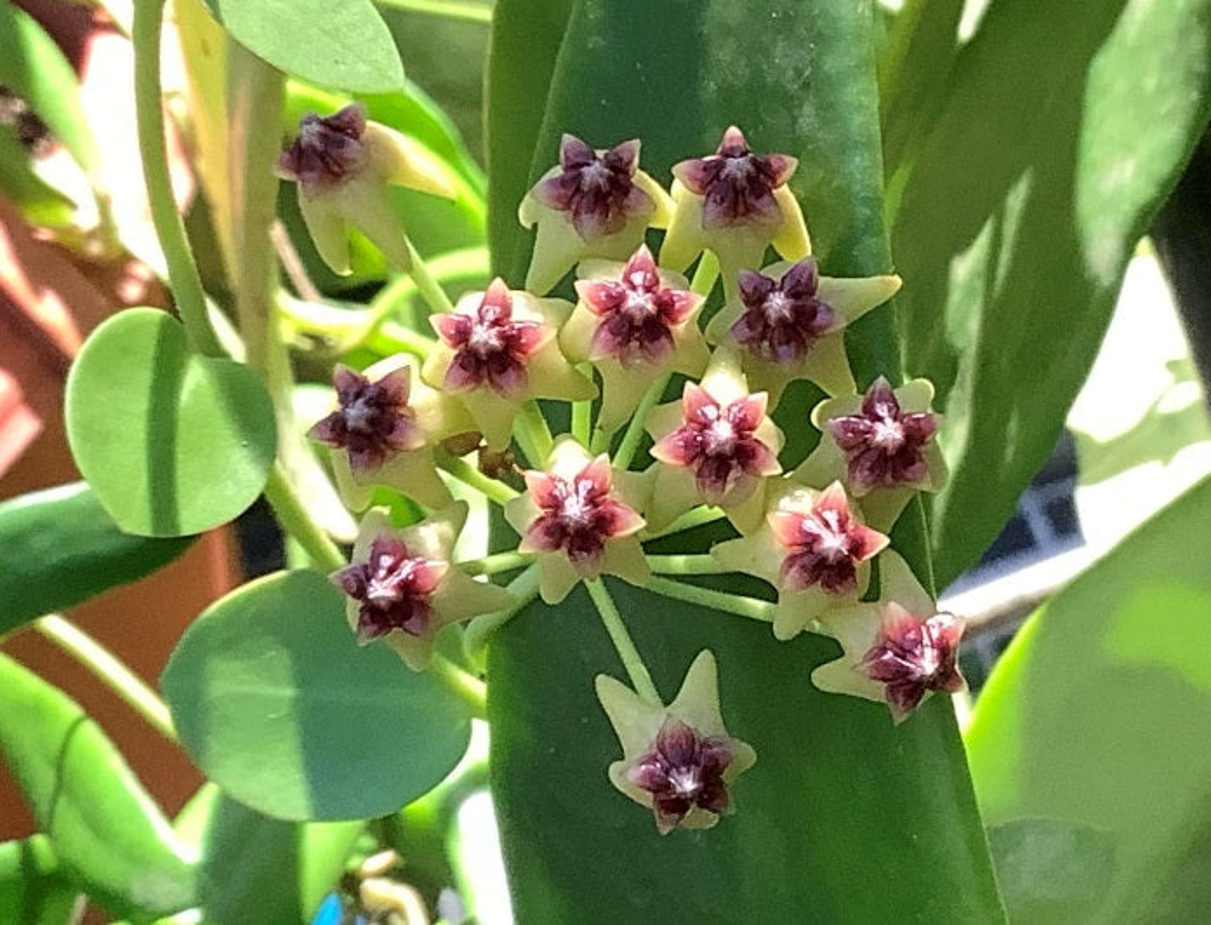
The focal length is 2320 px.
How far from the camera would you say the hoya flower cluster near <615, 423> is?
around 17.2 centimeters
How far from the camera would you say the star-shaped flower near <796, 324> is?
around 16.7 centimeters
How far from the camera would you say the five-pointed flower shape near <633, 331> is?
around 16.7 centimeters
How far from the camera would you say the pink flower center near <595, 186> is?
around 17.2 centimeters
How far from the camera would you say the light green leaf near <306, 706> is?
around 20.3 centimeters
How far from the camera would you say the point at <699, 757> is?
around 16.6 centimeters
